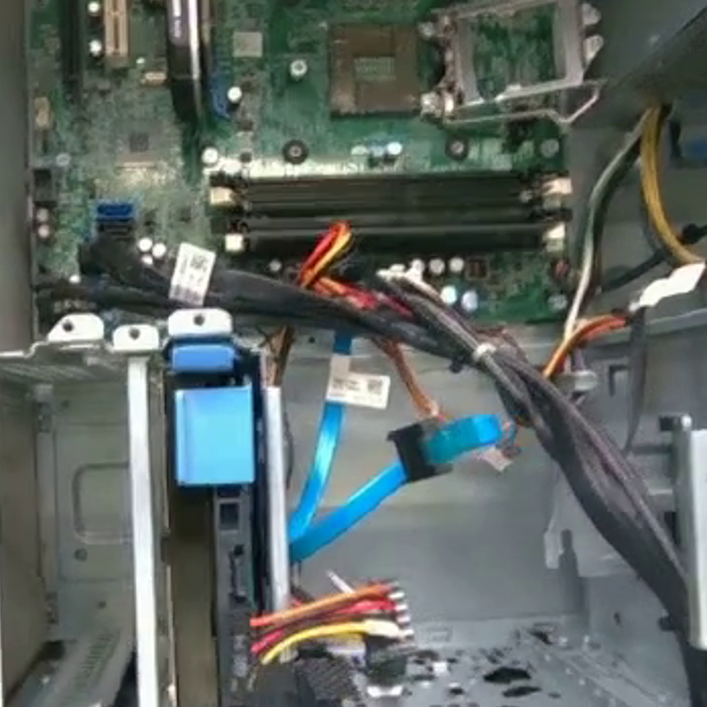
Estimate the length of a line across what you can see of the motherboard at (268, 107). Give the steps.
True size ~ 23.7 cm
Opposite edges: (31, 107), (559, 107)
Size in the image = 559 - 31 = 528 px
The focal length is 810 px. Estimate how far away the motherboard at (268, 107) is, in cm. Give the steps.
Distance from the camera = focal length * true size / size in the image = 810 * 23.7 / 528 = 36.4 cm
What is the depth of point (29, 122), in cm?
36.7
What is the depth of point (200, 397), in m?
0.22
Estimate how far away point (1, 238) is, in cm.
30.6
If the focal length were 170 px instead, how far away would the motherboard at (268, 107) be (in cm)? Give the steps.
Distance from the camera = focal length * true size / size in the image = 170 * 23.7 / 528 = 7.6 cm
